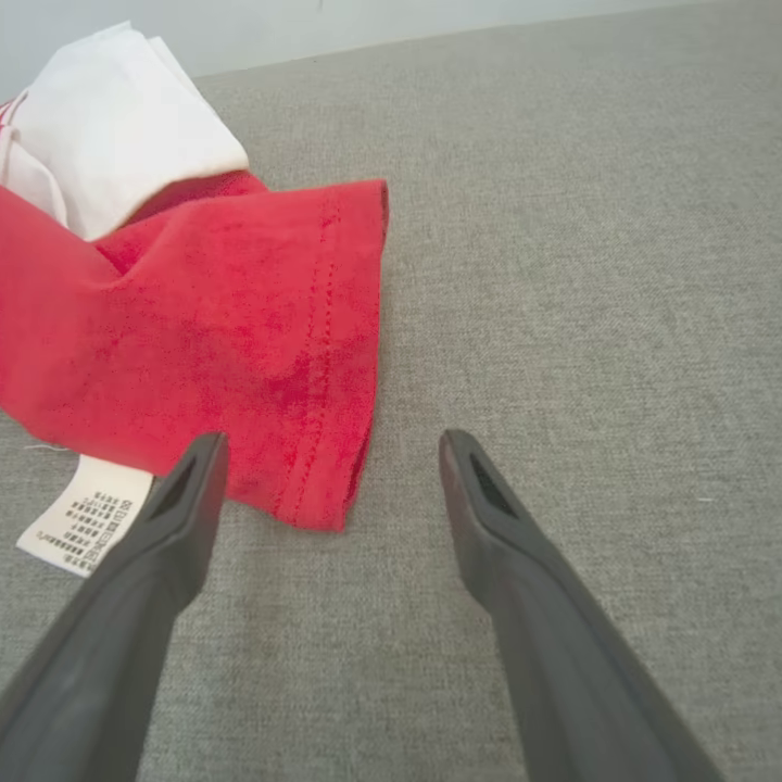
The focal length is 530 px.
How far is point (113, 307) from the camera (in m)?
0.13
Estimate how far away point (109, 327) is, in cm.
13.0
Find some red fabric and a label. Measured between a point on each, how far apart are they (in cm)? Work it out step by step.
Red fabric: pixel (171, 332), depth ≈ 12.9 cm
Label: pixel (84, 522), depth ≈ 13.6 cm
Offset in the image plane ≈ 5.3 cm
Depth offset = 13.6 - 12.9 = 0.7 cm
Distance = √(offset in the image plane² + depth offset²) = √(5.3² + 0.7²) = 5.3 cm
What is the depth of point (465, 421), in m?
0.14
